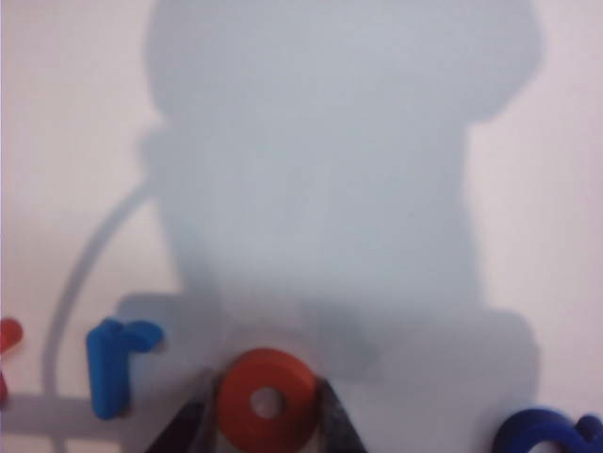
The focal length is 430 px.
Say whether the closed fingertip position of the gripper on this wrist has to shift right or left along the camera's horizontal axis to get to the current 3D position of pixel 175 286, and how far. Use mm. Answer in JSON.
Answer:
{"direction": "left", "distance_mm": 19}

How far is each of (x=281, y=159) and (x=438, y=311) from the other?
44 millimetres

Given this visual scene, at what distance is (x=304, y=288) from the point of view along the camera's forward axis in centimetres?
8.8

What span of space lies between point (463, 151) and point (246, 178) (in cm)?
4.2

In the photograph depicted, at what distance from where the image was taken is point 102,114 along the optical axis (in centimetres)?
8.4

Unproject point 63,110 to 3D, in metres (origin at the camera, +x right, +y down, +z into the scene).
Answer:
(-0.048, -0.022, 0.084)

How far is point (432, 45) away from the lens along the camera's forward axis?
0.08m

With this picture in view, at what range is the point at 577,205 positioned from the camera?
0.08 metres

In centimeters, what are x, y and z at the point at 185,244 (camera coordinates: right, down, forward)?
(-2.5, 0.4, 8.8)

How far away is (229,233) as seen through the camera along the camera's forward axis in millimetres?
87

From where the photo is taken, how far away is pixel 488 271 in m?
0.09

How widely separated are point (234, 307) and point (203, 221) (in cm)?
1.9

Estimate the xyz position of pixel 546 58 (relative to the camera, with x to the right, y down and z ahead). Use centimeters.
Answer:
(4.3, -3.0, 7.7)

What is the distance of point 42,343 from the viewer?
9.5 centimetres

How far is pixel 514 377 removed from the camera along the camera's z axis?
0.09m

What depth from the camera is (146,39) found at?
8.1cm

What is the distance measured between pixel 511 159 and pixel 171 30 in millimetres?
68

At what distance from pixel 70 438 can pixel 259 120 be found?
8.5 cm

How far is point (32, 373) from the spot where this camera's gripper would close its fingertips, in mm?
53

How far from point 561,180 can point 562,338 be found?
32 millimetres

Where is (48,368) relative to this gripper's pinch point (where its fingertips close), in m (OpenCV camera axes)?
(-0.049, -0.005, 0.000)
